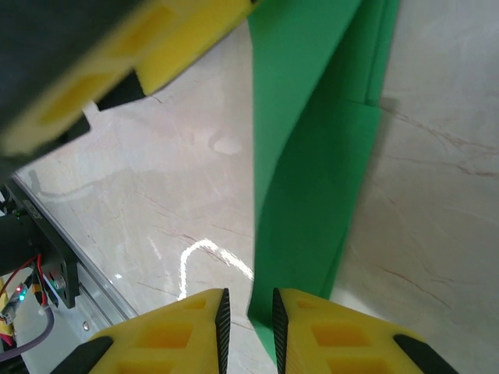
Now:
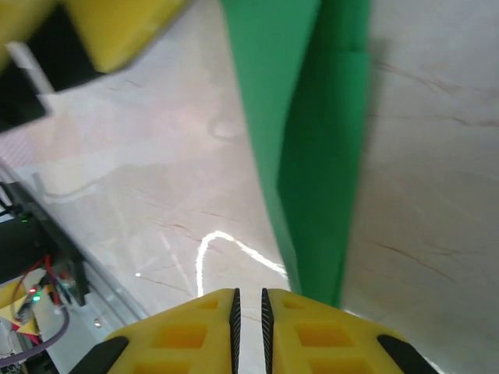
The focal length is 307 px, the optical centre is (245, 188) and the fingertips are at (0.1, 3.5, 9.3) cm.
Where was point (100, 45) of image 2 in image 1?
[150, 74]
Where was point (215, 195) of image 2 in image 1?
[208, 205]
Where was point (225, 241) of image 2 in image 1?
[213, 249]
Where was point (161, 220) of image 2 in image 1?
[155, 225]
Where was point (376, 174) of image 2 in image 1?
[379, 204]
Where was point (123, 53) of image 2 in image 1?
[166, 79]
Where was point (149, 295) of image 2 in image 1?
[139, 298]
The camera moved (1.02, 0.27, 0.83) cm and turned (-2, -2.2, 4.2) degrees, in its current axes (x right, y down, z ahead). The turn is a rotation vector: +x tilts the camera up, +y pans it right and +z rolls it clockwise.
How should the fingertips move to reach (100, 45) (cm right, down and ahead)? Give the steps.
Match in image 1: (150, 74)
Lens distortion: small
With the camera's turn undone = (150, 74) rotated by (2, 2.2, -4.2) degrees = (153, 70)
Disparity in x = 153 - 100 = 53 px
Pixels from centre = 153 - 245 = -92 px
Depth = (focal length · move right - pixels from centre · move ahead) / disparity = (307 · 1.02 - (-92) · 0.83) / 53 = (313.14 - (-76.36)) / 53 = 389.5 / 53 = 7.3 cm
Right of the camera = (x - centre x) · depth / focal length = (100 - 245) · 7.3 / 307 = -3.4 cm
Down from the camera = (y - centre y) · depth / focal length = (45 - 188) · 7.3 / 307 = -3.4 cm
Offset = (right, down, depth) - fingertips = (-3.4, -3.4, 7.3) - (0.1, 3.5, 9.3) = (-3.5, -6.9, -2.0) cm
Between the fingers? no
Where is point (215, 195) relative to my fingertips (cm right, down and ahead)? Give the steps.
Match in image 1: (208, 205)
Lens distortion: small
With the camera's turn undone = (208, 205) rotated by (2, 2.2, -4.2) degrees = (221, 196)
Disparity in x = 221 - 215 = 6 px, too small to triangulate
Depth by eye ≈ 12.1 cm
Right of the camera = (x - centre x) · depth / focal length = (215 - 245) · 12.1 / 307 = -1.2 cm
Down from the camera = (y - centre y) · depth / focal length = (195 - 188) · 12.1 / 307 = 0.3 cm
Offset = (right, down, depth) - fingertips = (-1.2, 0.3, 12.1) - (0.1, 3.5, 9.3) = (-1.3, -3.2, 2.8) cm
Between the fingers? no
